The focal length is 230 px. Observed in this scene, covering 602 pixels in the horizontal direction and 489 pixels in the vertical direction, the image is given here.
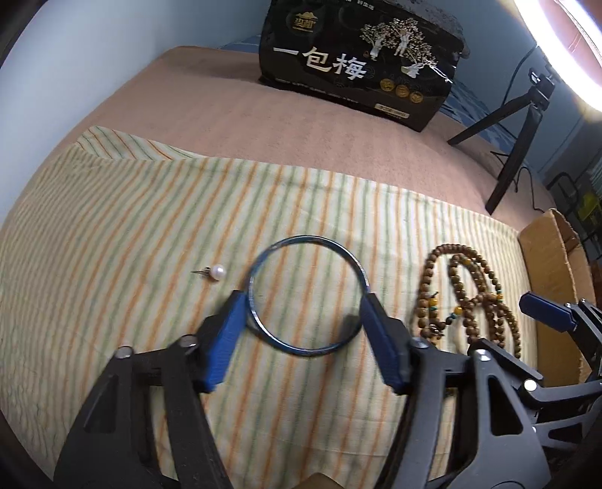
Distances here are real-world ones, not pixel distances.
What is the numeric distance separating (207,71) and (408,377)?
1.267 ft

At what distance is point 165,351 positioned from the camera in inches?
2.55

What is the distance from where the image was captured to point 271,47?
0.20 m

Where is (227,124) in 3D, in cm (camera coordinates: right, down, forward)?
(-6.9, -10.5, 19.0)

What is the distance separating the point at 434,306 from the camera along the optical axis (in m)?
0.13

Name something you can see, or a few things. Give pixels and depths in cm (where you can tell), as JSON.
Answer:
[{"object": "pearl stud earring", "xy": [216, 272], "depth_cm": 11.7}, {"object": "striped cloth", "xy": [151, 226], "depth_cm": 12.3}, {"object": "thin blue bangle", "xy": [307, 295]}, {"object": "black snack bag", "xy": [358, 64], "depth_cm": 21.0}]

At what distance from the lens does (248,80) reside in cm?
24.9

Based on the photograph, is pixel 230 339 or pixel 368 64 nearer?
pixel 230 339

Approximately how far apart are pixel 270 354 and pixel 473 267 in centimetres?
16.7

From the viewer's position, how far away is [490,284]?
0.492 ft

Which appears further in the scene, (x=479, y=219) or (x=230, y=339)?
(x=479, y=219)

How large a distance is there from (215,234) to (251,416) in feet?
0.34

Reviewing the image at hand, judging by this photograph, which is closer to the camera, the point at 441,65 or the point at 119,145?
the point at 119,145

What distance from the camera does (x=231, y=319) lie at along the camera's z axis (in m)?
0.09

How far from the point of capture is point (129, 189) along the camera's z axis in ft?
0.43

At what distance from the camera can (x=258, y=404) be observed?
8.9 centimetres

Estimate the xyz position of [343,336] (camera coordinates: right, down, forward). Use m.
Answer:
(0.022, 0.053, 0.115)

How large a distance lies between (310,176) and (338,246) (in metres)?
0.06
